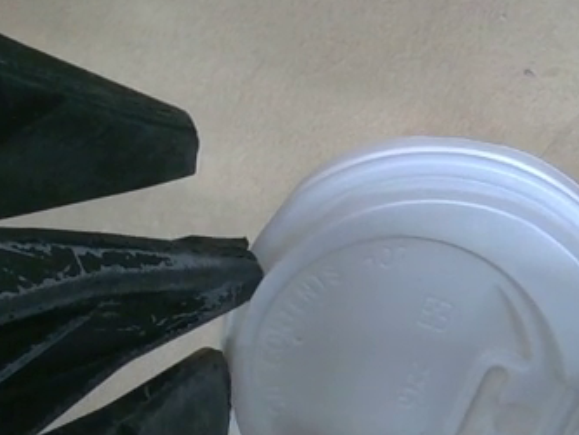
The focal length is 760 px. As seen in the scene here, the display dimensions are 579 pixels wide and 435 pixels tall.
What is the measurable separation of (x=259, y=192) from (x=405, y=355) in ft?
0.437

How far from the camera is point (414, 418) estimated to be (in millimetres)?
141

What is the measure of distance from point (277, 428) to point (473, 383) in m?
0.040

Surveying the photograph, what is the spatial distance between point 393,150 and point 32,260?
64 millimetres

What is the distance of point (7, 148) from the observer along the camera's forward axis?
0.139 metres

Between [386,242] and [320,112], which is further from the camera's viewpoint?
[320,112]

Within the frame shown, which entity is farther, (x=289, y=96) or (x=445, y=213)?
(x=289, y=96)

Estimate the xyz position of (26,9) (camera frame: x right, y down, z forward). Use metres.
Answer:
(-0.081, -0.065, 0.265)

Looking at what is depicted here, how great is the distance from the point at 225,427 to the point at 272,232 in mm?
39

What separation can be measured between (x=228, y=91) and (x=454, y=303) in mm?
144

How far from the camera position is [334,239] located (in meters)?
0.136

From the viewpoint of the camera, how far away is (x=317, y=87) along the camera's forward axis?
25.2 cm

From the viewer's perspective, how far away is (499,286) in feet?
0.431

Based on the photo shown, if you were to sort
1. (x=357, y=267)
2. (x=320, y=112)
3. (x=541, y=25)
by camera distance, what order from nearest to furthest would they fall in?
(x=357, y=267) < (x=541, y=25) < (x=320, y=112)

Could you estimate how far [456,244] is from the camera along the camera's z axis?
5.16 inches

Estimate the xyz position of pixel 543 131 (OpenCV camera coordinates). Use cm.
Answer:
(8.3, -2.9, 24.0)

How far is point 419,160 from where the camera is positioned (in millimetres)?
136

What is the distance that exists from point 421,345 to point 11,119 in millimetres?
79

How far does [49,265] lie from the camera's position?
11.0cm

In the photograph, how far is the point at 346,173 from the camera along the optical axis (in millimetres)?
140

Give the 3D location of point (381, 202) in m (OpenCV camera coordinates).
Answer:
(0.017, -0.003, 0.133)

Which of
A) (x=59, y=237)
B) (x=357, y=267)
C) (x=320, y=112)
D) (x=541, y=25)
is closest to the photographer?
(x=59, y=237)
